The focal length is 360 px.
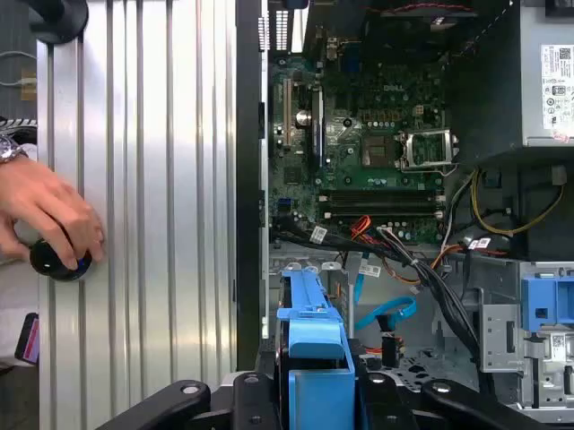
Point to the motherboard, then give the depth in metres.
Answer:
[359, 135], 0.463 metres

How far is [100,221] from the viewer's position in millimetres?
473

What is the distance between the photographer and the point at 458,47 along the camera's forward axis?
1.393 ft

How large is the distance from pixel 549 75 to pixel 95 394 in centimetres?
63.3

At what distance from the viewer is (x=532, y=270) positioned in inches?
12.42

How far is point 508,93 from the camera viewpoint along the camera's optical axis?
0.34m

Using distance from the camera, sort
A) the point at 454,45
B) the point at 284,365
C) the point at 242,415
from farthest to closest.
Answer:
the point at 454,45 → the point at 284,365 → the point at 242,415

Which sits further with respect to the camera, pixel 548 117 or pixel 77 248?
pixel 77 248

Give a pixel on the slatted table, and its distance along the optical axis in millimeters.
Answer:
(161,180), 476 millimeters

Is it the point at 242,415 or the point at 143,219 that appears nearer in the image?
the point at 242,415

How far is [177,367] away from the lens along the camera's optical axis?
1.549 feet

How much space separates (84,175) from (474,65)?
0.51 m

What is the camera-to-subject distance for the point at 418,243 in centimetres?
46.4

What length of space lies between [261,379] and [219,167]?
0.39 metres

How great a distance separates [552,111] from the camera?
1.060 feet

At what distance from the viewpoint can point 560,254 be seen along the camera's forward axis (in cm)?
42.1

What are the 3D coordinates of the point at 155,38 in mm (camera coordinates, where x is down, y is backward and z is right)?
(-246, -480, -176)

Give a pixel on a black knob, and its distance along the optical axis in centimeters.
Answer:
(55,261), 41.9 centimeters

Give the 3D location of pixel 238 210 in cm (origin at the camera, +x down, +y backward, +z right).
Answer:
(-0.7, -30.0, -3.9)

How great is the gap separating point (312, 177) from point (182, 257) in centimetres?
20.2
